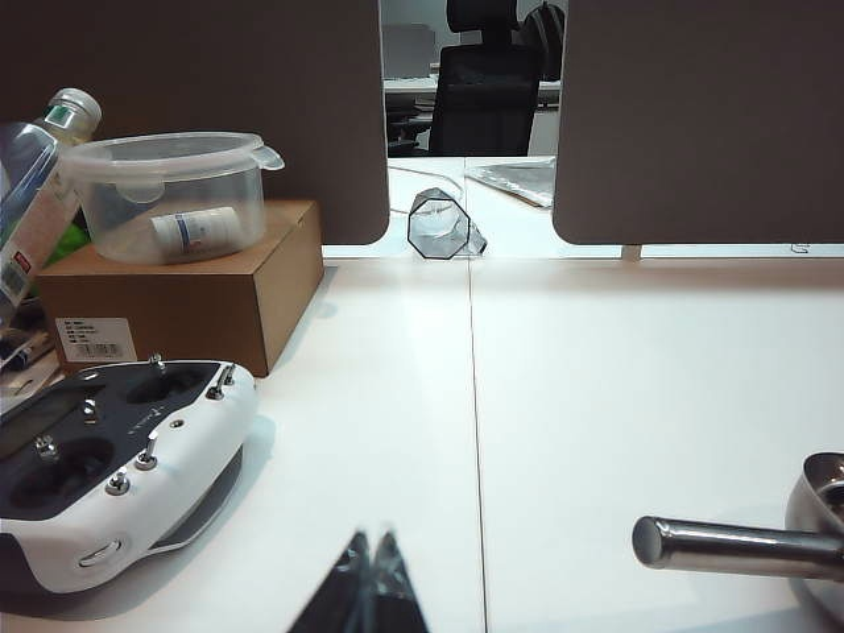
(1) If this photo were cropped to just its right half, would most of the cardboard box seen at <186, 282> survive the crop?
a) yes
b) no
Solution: b) no
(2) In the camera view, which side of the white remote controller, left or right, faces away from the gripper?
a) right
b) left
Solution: b) left
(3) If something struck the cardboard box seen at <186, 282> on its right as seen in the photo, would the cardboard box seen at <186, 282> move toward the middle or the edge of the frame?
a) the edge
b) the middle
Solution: a) the edge
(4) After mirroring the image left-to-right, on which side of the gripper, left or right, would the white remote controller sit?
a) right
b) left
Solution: a) right
